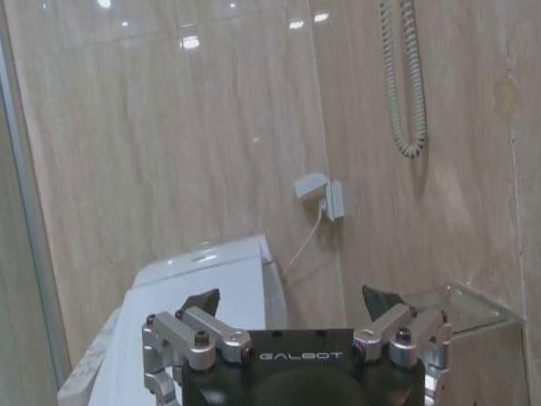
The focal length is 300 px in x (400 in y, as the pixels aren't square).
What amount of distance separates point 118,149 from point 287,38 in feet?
2.054

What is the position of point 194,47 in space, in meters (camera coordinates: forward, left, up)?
(0.996, 0.251, 0.386)

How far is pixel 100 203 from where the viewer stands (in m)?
1.006

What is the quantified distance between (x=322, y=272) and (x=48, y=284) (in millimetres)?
922

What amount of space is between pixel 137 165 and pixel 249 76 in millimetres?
433

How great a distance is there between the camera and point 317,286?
1.049m

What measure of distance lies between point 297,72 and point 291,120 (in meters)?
0.120

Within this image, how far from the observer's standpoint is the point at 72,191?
1005 millimetres

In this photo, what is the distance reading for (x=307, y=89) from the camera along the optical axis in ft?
3.310

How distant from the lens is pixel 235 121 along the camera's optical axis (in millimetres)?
1008

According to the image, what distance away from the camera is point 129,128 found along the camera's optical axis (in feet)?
3.279

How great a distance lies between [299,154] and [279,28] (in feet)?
1.052

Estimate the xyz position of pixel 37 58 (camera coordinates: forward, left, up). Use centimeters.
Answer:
(98.4, 74.9, 34.7)

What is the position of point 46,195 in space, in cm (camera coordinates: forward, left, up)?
(100.5, 73.6, 2.0)

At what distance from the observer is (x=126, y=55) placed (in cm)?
98.9

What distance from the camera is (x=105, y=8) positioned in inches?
38.71

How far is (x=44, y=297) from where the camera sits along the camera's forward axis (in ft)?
3.302

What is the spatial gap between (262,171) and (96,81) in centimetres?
58.2
